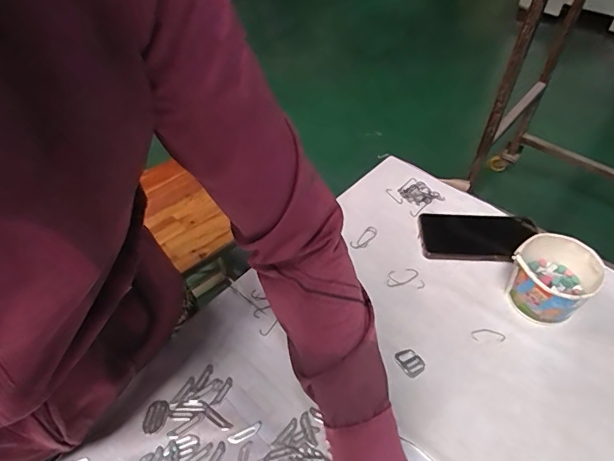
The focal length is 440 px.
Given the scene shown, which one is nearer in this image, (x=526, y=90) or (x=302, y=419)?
(x=302, y=419)

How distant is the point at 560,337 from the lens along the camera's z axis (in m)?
0.533

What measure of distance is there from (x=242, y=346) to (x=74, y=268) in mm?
310

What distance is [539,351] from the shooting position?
52.4 centimetres

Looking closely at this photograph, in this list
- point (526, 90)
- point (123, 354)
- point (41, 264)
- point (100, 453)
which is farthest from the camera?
point (526, 90)

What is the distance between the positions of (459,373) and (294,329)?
24.7cm

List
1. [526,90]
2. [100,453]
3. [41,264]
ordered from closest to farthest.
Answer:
[41,264] < [100,453] < [526,90]

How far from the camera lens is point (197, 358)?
1.690ft

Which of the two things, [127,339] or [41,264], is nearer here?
[41,264]

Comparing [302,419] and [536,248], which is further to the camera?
[536,248]

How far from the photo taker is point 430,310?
0.556m

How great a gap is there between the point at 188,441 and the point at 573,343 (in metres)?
0.457

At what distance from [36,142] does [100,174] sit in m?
0.033

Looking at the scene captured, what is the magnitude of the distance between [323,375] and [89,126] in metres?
0.243

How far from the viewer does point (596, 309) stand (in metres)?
0.553

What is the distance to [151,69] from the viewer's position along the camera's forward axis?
20.5 cm

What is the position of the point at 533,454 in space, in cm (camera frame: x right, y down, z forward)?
(23.1, 22.9, 45.1)

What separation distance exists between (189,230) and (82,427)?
1.651 ft

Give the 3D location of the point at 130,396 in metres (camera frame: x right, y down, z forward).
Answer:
(-0.198, 0.186, 0.493)

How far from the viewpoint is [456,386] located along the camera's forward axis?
49.5cm

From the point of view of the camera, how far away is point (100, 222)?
0.789 ft

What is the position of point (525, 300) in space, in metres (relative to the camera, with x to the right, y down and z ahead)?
(0.265, 0.085, 0.534)

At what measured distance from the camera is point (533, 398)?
48.9cm
